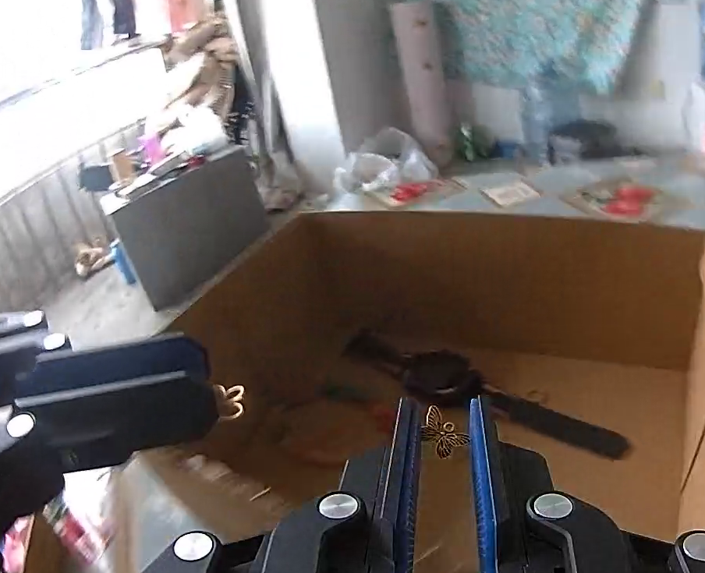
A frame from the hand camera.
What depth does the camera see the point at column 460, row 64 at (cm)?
202.2cm from the camera.

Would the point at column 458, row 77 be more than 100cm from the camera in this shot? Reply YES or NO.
YES

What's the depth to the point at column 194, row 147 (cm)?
Maybe 169.0cm.

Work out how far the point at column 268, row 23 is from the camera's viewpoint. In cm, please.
176.9cm from the camera.

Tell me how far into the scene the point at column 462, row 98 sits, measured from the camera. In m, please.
Close to 2.115m.

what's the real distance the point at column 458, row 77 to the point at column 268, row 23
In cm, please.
91.6cm

